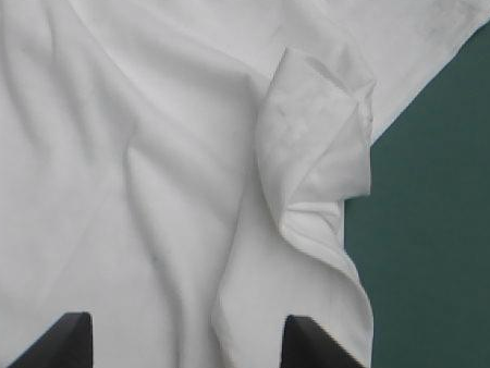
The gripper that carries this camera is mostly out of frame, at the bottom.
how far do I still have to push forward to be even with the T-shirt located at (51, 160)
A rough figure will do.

19 cm.

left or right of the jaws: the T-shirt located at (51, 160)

Left.

